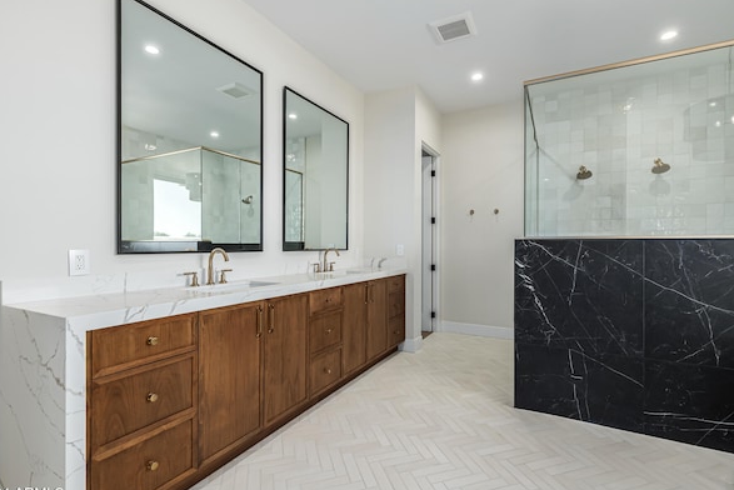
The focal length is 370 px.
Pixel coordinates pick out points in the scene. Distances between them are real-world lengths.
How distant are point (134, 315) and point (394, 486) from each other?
1447 millimetres

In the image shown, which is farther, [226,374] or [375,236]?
[375,236]

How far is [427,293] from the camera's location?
504cm

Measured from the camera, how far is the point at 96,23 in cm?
190

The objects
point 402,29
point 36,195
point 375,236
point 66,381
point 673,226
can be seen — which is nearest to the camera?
point 66,381

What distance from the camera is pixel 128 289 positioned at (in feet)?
6.55

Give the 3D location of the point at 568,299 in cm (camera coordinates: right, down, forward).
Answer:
(140, 38, 250)

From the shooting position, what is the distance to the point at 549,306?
2562 millimetres

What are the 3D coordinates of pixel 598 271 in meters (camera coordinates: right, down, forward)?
(1.54, 0.18, 2.41)

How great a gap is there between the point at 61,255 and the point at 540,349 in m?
2.89

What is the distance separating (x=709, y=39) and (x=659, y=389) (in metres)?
3.02

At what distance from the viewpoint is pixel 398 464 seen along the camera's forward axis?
1.99 m

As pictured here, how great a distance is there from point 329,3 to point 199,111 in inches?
50.9

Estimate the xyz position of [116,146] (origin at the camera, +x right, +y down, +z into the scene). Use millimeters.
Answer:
(-1303, -511, 1954)

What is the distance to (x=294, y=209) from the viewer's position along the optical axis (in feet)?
10.7

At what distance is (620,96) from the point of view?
2493mm

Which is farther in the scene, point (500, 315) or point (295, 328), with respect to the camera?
point (500, 315)

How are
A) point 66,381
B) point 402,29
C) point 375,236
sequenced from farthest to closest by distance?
point 375,236 > point 402,29 > point 66,381

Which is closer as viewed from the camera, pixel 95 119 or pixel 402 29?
pixel 95 119

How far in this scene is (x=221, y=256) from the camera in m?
2.56

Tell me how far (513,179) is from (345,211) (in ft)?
7.35

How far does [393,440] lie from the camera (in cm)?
223

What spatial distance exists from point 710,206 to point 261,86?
10.4 feet
